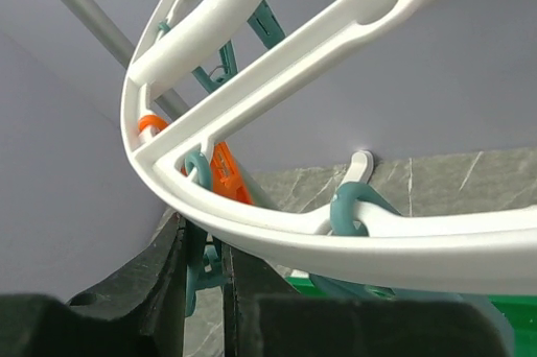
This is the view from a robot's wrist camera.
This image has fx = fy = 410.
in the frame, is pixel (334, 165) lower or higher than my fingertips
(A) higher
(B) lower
A
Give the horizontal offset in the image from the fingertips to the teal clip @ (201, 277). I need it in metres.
0.001 m to the left
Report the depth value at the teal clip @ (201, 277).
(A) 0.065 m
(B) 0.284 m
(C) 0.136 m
C
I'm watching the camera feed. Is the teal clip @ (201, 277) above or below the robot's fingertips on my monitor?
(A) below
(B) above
A
